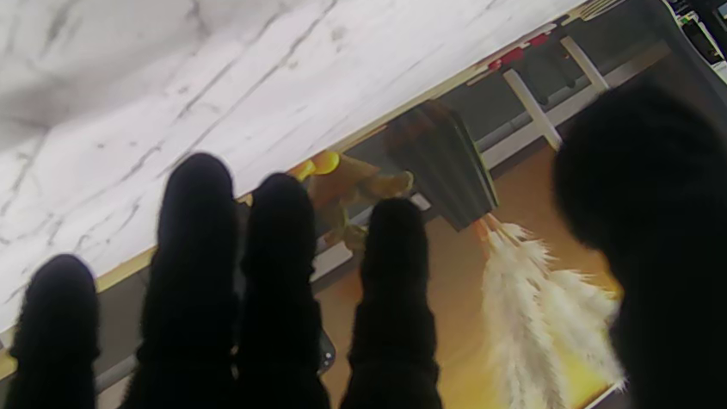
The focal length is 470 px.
What's the camera's distance to point (483, 250)? Answer in inches. Number only.
28.5

Seen from the camera, which is farther off, point (468, 192) or point (187, 99)?
point (468, 192)

Estimate how far from the lens point (116, 204) is. Answer in inches. Number only.
8.1

How much further from the lens than point (125, 250) is point (340, 227)? Answer in inches. Number only.
14.6

